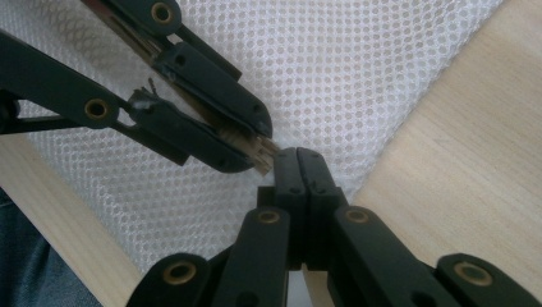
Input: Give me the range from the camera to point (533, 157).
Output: Roughly 4.2 inches
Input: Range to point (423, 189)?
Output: Roughly 4.3 inches
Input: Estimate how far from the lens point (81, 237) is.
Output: Roughly 5.0 inches
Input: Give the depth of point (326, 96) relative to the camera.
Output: Roughly 4.5 inches
